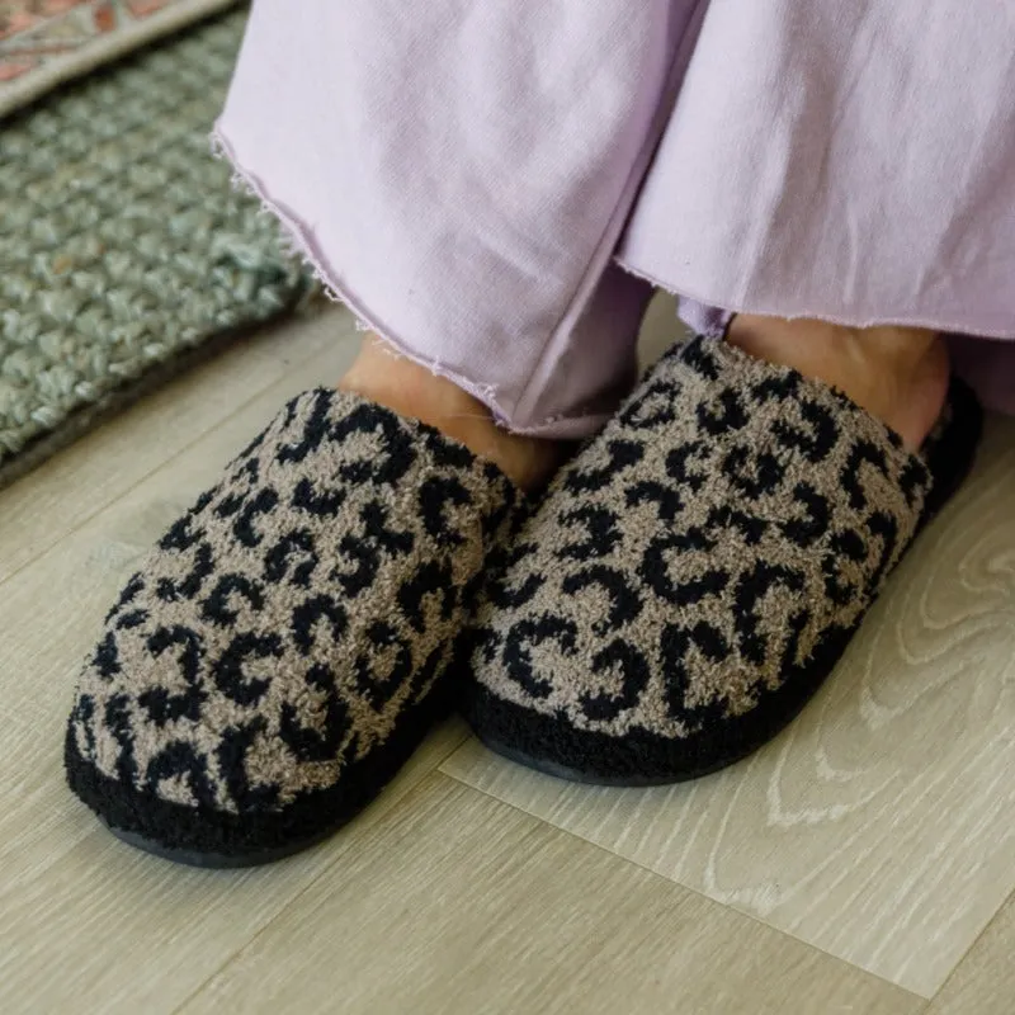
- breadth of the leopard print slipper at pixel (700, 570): 12.3 cm
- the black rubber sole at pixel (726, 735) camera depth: 78.1 cm
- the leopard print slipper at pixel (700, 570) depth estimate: 79.1 cm
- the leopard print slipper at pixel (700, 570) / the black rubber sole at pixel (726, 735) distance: 6.0 cm
